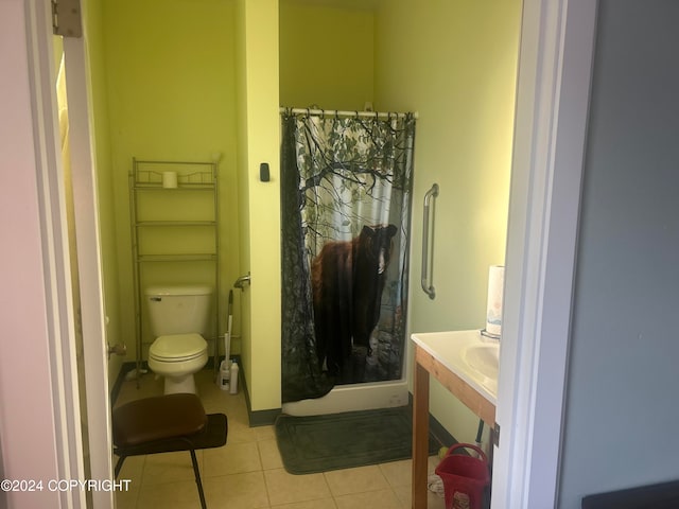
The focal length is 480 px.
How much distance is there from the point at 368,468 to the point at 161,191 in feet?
7.99

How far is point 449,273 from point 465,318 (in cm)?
28

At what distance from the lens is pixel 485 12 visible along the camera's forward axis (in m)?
2.21

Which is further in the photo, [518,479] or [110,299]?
[110,299]

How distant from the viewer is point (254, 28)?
262 centimetres

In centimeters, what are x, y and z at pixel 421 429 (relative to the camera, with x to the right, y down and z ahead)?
(35, 76, 207)

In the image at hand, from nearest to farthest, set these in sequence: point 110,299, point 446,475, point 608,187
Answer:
point 608,187 → point 446,475 → point 110,299

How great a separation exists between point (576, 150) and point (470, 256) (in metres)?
1.45

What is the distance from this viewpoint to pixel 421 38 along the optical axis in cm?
286

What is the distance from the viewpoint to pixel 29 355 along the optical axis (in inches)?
32.9

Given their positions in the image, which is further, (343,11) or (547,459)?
(343,11)

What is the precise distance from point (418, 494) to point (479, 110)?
1780 millimetres

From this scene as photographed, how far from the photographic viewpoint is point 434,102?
8.95 feet

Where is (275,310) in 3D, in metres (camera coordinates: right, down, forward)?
(-0.39, 0.34, 2.90)

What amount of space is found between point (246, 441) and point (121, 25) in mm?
2929

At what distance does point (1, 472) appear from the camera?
85cm

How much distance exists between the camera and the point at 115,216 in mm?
3516

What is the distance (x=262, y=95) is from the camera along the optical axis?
2688 millimetres

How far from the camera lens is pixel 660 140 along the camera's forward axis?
1.04m

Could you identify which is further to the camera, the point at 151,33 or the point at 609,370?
the point at 151,33

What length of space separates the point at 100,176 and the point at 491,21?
7.78ft

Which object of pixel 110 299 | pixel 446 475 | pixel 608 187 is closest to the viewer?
pixel 608 187

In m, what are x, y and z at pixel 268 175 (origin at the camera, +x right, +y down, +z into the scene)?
(-0.40, -0.45, 2.72)
